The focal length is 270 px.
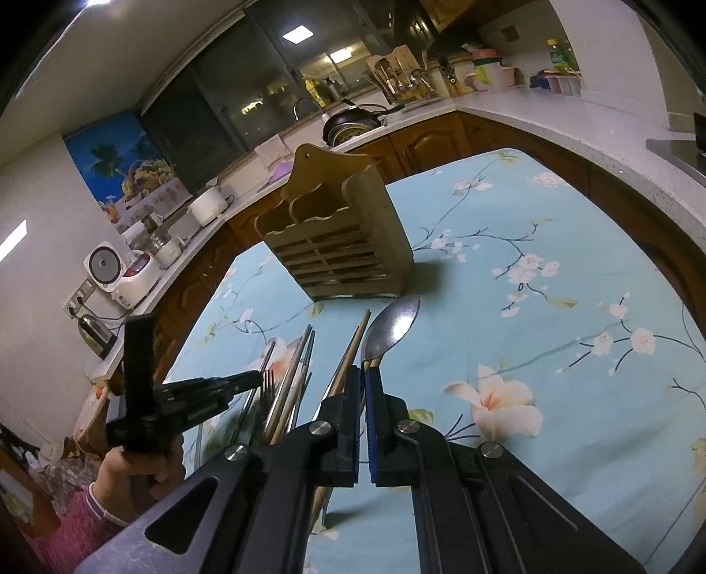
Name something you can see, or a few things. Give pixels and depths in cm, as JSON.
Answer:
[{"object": "spoon", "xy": [391, 325], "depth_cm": 13.4}]

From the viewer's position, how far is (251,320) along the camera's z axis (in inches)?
16.72

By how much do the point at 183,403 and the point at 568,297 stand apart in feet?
1.117

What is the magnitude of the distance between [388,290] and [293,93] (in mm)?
1962

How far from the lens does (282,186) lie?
1310 millimetres

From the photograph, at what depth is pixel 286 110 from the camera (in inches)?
61.73

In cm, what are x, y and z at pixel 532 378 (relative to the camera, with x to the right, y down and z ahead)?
(12.6, 5.5, 16.3)

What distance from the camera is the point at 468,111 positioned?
0.785 metres

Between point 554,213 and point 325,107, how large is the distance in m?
1.655

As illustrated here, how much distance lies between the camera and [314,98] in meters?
1.356

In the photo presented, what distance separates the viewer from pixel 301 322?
353 millimetres

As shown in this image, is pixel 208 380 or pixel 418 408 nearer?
pixel 418 408

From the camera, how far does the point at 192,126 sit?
5.282ft

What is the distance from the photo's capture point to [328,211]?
29.8 centimetres

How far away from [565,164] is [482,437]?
0.509 meters

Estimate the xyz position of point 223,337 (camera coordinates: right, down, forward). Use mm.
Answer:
(-236, 60, 433)

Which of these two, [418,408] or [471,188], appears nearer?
[418,408]

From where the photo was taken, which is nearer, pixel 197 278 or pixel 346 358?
pixel 346 358
